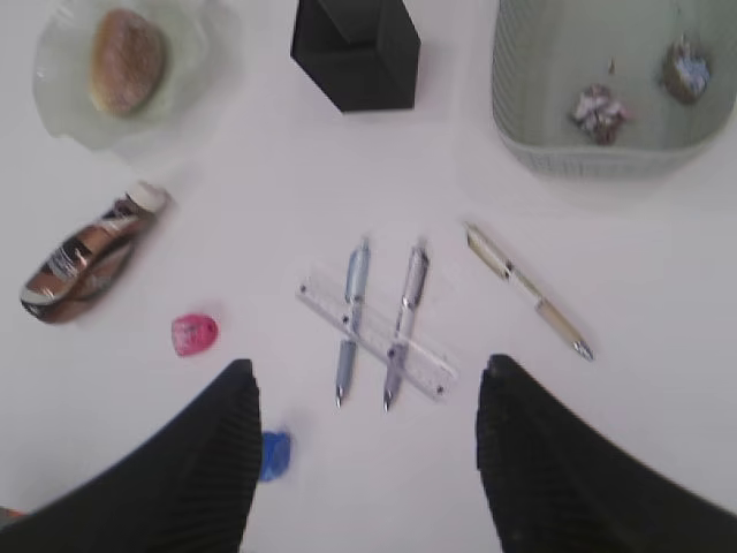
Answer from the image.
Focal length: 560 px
The ruler near (373,336), left of the hand or right of it? Answer in JSON.
Answer: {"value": "right"}
Along the approach direction, how far is the ruler near (373,336) past the fingertips in cm? Answer in JSON.
Answer: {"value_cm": 30.6}
